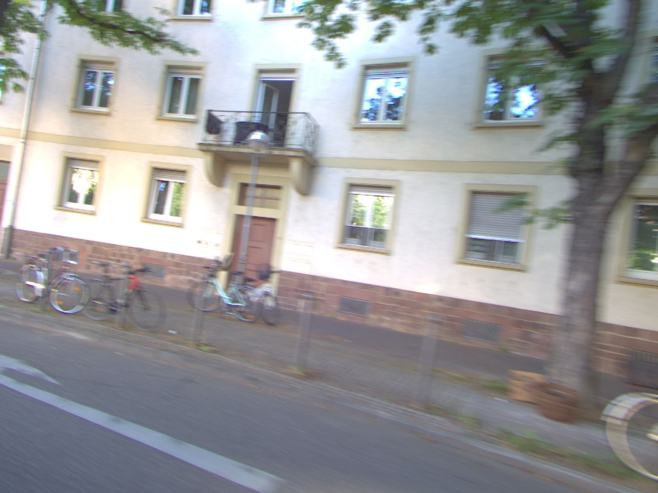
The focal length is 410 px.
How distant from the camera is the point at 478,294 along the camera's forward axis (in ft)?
30.0

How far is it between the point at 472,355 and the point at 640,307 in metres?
3.19

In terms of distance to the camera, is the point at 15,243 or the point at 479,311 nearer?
the point at 479,311

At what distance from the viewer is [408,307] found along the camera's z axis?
9680mm

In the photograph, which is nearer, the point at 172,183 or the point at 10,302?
the point at 10,302

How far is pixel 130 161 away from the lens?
12350mm

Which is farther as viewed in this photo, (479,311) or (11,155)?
(11,155)

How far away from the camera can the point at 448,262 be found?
31.1 feet

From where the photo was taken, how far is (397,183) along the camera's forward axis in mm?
10099

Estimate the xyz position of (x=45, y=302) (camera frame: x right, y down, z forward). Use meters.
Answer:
(-4.83, 0.92, 6.75)

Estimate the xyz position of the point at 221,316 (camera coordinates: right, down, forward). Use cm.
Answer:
(-226, 142, 846)

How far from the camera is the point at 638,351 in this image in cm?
769

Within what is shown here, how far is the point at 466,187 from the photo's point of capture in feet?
31.0

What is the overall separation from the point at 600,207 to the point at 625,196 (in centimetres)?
28

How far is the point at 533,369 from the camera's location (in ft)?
24.7

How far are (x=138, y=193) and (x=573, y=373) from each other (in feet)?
38.6

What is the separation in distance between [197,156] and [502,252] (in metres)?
8.67

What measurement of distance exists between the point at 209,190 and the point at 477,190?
23.8 feet

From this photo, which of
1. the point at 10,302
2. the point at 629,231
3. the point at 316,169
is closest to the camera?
the point at 10,302

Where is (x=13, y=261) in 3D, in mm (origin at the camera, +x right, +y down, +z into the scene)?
(-9953, 442, 12519)

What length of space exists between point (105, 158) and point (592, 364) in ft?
43.5

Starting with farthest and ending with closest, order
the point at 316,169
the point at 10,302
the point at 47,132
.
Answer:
the point at 47,132 > the point at 316,169 > the point at 10,302

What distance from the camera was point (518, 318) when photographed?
342 inches
